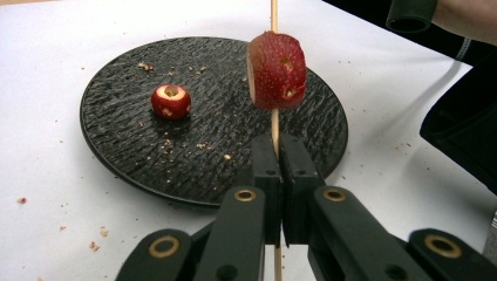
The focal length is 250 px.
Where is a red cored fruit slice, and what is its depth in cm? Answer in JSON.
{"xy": [277, 68], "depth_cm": 8.4}
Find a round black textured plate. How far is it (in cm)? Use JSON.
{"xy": [178, 158], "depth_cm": 17.0}
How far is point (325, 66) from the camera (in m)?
0.325
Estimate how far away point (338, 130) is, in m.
0.204
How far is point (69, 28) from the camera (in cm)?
29.0
